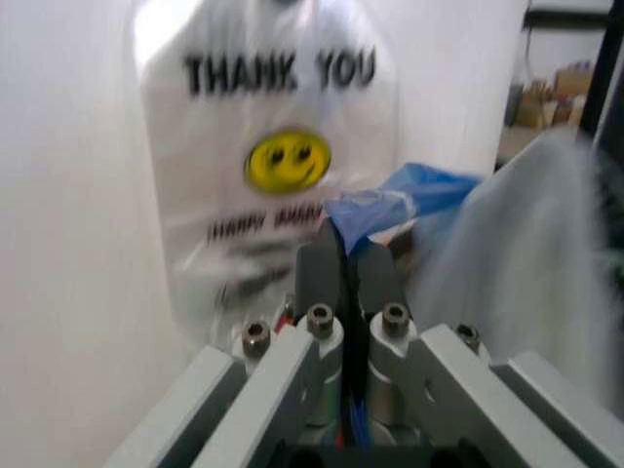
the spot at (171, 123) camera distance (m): 0.337
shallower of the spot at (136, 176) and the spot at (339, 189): spot at (136, 176)
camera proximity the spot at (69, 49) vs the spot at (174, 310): spot at (69, 49)
